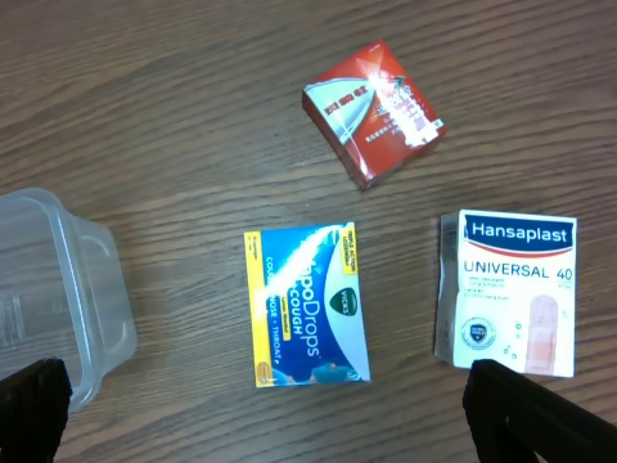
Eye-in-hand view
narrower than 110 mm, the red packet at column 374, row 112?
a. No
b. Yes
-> b. Yes
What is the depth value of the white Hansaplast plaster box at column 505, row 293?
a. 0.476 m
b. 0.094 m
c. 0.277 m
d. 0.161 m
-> c. 0.277 m
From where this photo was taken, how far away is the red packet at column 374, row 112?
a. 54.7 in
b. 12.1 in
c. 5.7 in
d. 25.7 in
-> b. 12.1 in
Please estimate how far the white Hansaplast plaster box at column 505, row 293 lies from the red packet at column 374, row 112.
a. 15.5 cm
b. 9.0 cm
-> a. 15.5 cm
